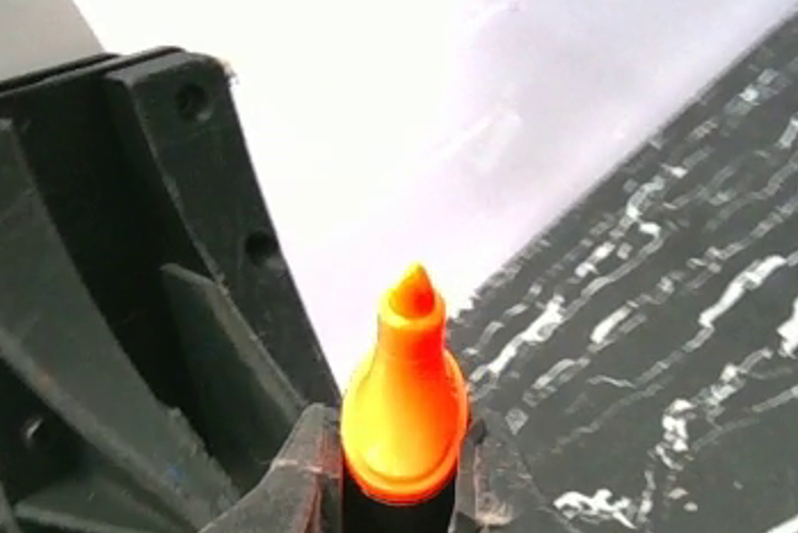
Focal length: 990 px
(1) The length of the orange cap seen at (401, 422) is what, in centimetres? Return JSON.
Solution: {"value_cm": 2.7}
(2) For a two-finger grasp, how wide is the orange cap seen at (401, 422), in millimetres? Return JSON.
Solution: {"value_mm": 15}
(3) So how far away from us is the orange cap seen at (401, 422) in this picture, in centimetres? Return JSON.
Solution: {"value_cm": 12.0}
